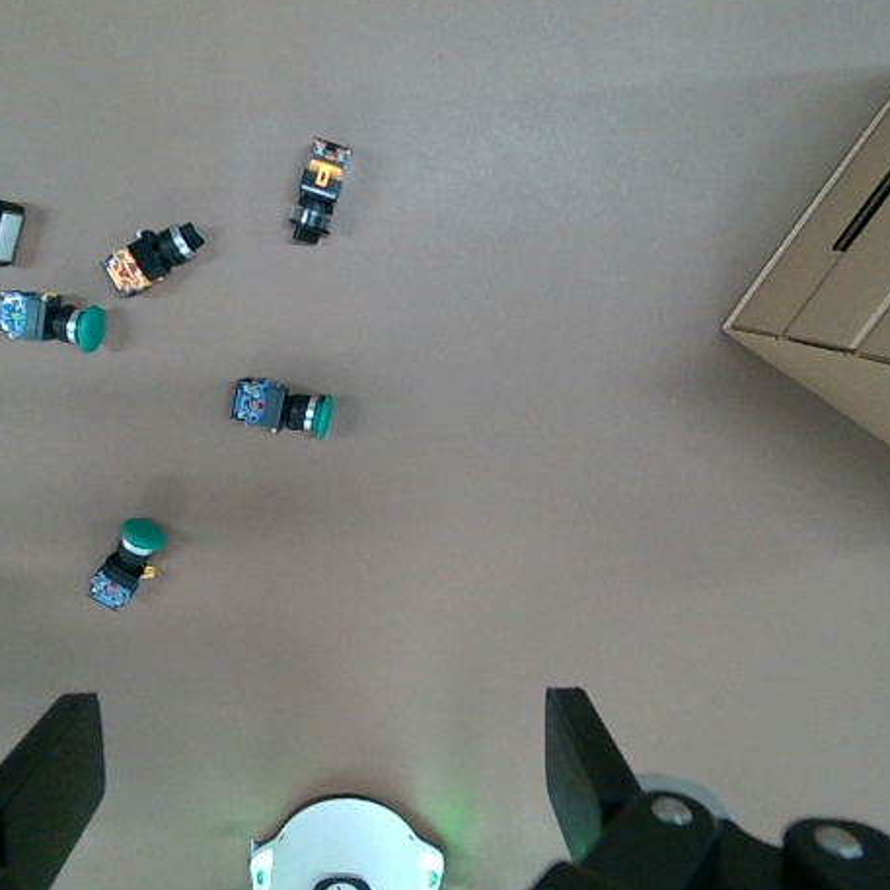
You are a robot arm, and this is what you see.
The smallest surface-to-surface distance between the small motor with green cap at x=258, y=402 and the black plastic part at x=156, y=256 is 98 mm.
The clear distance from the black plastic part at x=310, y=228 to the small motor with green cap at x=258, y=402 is 111 mm.
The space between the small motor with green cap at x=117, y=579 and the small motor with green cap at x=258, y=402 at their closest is 121 mm.
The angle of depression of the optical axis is 75°.
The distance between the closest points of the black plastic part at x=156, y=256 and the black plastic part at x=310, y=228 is 71 mm.
